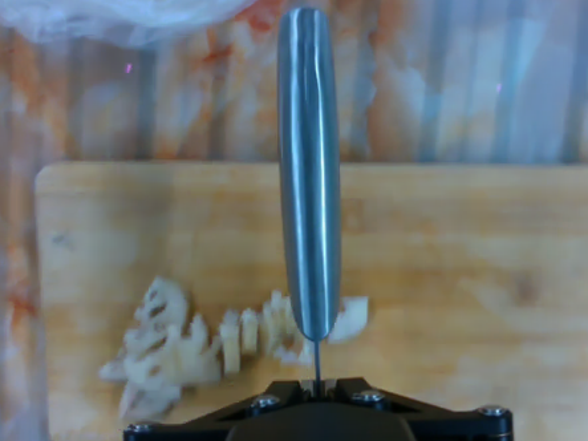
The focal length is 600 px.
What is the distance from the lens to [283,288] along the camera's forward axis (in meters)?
0.333

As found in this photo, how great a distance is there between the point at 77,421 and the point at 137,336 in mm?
65

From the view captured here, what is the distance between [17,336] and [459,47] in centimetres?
30.4

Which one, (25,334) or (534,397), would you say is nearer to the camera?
(534,397)

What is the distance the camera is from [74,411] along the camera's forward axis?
13.62 inches

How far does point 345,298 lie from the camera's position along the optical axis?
0.330 m

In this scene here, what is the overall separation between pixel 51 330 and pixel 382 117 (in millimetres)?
221

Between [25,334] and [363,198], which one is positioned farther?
[25,334]

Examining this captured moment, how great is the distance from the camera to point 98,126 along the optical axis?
0.347 metres

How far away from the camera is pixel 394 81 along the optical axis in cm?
33.5

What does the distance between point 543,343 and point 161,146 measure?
0.241 meters

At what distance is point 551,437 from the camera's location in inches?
13.09

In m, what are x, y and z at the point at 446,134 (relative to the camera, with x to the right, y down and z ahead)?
(0.086, -0.048, 0.336)

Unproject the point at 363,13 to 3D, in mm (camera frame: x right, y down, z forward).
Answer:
(38, -114, 333)

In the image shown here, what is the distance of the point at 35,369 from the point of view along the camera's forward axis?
0.363 m

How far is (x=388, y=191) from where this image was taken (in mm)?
324

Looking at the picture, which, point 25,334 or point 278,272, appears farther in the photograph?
point 25,334

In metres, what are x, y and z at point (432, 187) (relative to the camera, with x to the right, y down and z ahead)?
(0.075, -0.018, 0.323)

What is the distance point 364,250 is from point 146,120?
0.469ft

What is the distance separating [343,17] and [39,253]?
21.2cm

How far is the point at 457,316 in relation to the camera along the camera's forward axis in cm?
32.8
